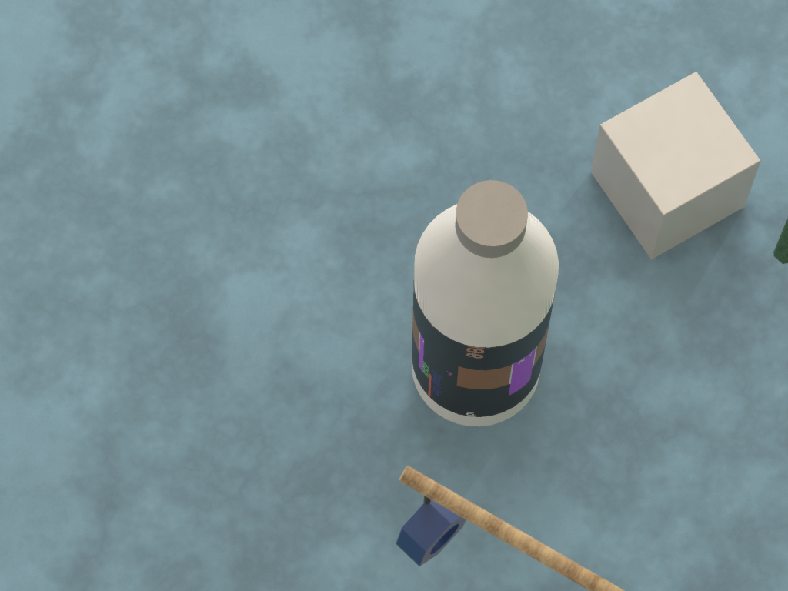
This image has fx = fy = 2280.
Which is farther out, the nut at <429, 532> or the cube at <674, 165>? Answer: the cube
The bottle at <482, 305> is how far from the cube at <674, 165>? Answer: about 171mm
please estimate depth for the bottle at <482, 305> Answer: about 984mm
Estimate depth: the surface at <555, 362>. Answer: about 1129mm
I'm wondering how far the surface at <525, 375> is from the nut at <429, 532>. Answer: about 403mm
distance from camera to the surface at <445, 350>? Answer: about 1030mm
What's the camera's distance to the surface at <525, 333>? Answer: about 1010mm
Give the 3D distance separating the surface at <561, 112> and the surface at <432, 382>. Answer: about 179mm
